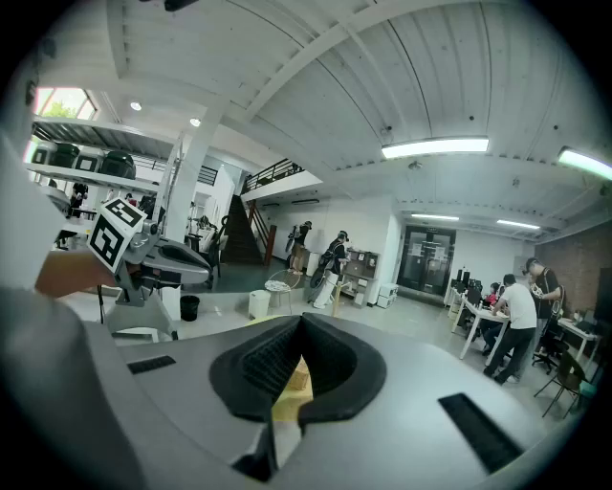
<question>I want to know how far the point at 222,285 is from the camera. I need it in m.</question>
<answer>2.15 m</answer>
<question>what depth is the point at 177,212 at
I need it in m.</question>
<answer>1.30 m</answer>
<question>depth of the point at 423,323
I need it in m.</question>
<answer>2.36 m</answer>
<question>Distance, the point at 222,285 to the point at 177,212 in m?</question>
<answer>1.36 m</answer>
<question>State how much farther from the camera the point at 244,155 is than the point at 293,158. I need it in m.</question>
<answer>4.11 m</answer>
